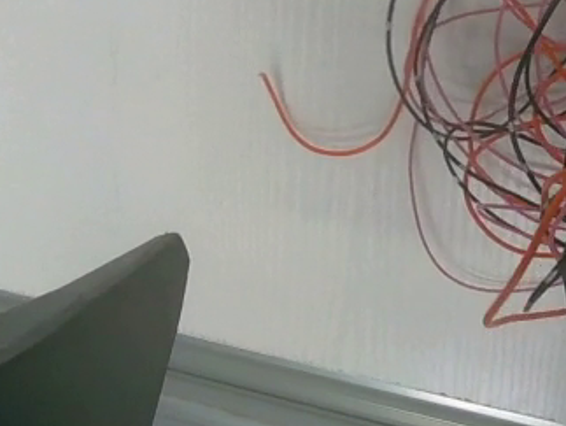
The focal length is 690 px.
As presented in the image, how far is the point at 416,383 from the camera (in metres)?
0.305

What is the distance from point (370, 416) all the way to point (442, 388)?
0.040 meters

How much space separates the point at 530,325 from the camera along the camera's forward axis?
0.274 m

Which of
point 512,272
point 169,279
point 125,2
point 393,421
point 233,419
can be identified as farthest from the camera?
point 233,419

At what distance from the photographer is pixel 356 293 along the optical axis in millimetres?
300

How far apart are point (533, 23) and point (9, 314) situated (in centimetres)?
19.7

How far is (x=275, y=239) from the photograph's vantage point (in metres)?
0.306

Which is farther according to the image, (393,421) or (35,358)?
(393,421)

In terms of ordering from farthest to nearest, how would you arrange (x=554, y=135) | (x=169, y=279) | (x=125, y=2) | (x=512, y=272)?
(x=125, y=2)
(x=512, y=272)
(x=554, y=135)
(x=169, y=279)

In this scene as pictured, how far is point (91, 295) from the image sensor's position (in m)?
0.111

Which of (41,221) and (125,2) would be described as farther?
(41,221)

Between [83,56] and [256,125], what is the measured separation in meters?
0.088

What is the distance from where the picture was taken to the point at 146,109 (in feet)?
1.014

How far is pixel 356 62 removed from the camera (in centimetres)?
26.2

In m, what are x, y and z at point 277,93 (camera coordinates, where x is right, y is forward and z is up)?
(-0.002, 0.280, 0.050)

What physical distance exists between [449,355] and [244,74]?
148mm

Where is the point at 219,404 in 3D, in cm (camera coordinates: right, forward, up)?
(-3.1, 35.6, -9.5)

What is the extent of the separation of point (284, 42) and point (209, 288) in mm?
124

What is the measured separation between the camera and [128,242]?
34.1 centimetres

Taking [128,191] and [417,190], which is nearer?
[417,190]

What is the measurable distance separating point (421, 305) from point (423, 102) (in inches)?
3.49

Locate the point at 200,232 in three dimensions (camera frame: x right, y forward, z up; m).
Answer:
(-0.037, 0.322, -0.008)

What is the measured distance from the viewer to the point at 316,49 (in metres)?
0.267
